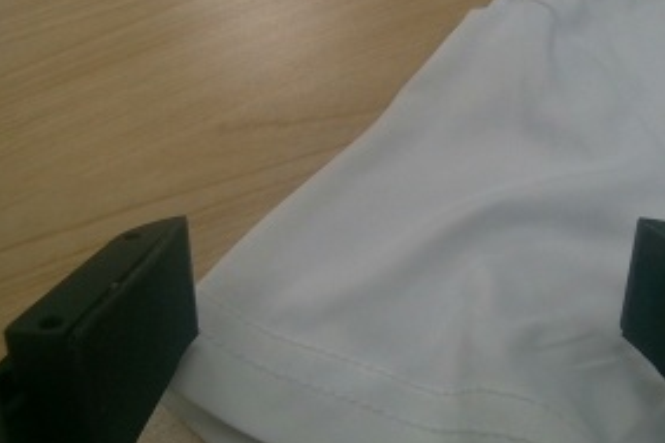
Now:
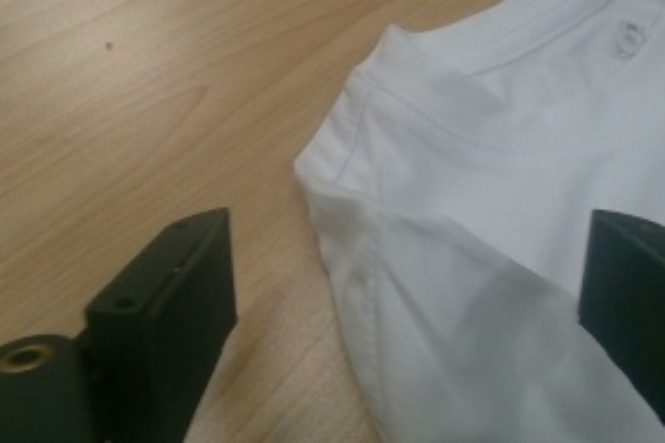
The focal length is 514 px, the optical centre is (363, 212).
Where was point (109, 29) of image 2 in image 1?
out of view
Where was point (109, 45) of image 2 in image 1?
out of view
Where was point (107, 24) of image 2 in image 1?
out of view
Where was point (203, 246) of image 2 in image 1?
on the gripper
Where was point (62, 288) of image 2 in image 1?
out of view
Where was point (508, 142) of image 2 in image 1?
out of view
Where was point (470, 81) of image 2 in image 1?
out of view
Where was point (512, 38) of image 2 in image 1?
out of view
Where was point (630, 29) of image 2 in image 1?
out of view
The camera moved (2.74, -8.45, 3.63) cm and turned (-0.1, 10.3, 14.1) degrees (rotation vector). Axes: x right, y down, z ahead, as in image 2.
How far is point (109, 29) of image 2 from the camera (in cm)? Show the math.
In image 1: out of view, so can't triangulate
Estimated depth ≈ 16.4 cm
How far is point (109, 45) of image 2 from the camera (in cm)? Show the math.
In image 1: out of view, so can't triangulate
Estimated depth ≈ 16.0 cm
